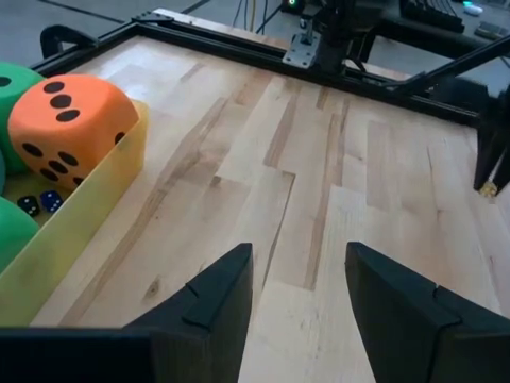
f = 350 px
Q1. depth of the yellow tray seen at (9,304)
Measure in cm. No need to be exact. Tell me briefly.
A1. The yellow tray seen at (9,304) appears at a camera distance of 20 cm.

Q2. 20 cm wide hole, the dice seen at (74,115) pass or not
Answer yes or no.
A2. Yes.

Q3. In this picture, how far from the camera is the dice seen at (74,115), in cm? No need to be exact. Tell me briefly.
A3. Looking through the camera, the dice seen at (74,115) is about 28 cm away.

